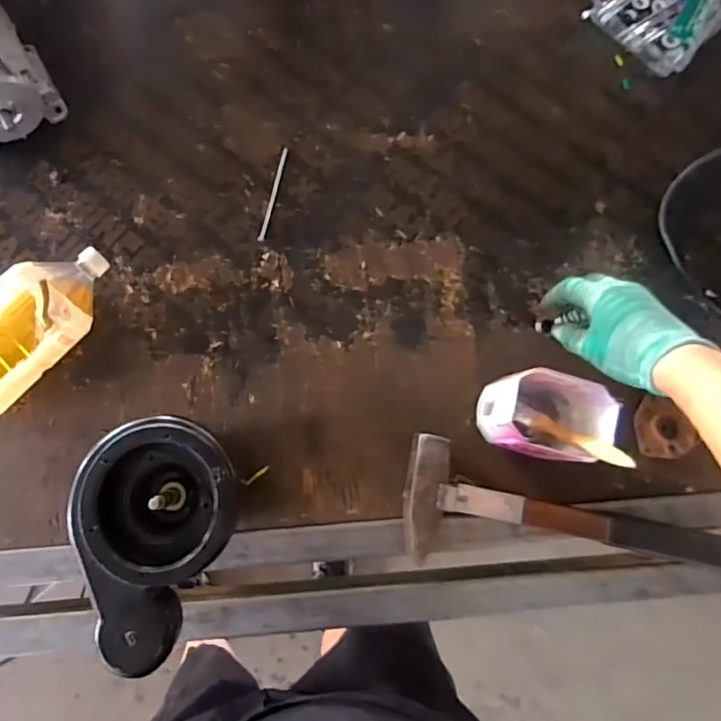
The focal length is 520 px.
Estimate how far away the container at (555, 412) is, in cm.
51.6
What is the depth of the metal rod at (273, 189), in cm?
62.6
